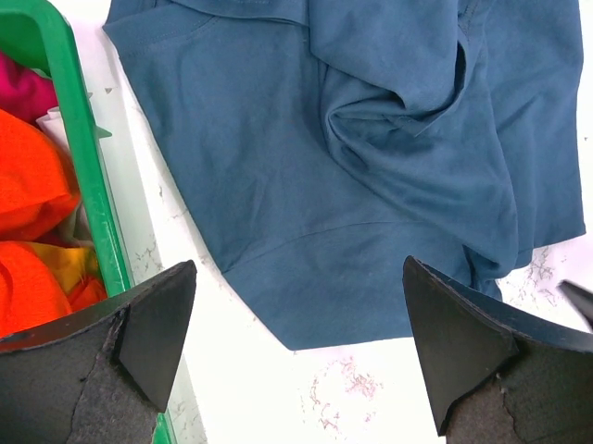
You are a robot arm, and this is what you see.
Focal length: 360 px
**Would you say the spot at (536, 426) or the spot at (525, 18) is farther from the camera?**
the spot at (525, 18)

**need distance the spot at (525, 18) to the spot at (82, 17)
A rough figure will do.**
315 millimeters

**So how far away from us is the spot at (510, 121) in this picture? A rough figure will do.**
282 millimeters

